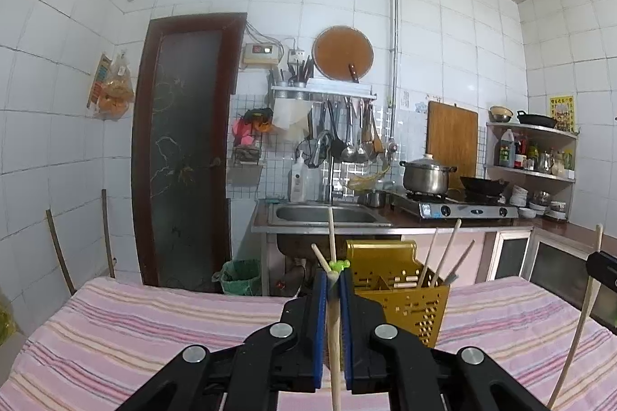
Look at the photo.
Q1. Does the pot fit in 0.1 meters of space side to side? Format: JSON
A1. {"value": false}

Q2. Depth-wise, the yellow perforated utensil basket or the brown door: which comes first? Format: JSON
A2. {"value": "yellow perforated utensil basket"}

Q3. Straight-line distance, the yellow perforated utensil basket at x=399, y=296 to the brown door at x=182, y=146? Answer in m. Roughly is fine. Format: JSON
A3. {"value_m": 1.6}

